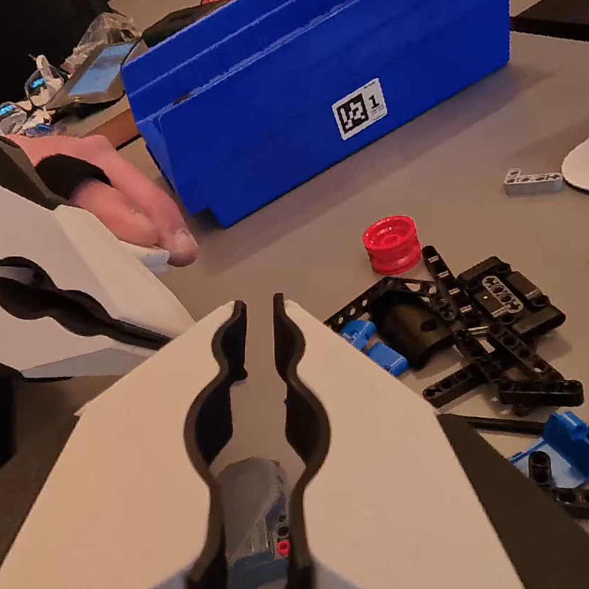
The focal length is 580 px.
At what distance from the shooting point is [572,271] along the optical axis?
0.297 meters

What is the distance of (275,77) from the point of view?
1.367 feet

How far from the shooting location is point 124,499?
0.074 m

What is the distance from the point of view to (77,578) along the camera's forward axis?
0.207 feet

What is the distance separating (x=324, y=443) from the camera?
8.8cm

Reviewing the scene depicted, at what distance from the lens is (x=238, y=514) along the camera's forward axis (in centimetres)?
22.6

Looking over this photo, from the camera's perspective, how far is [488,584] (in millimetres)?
66
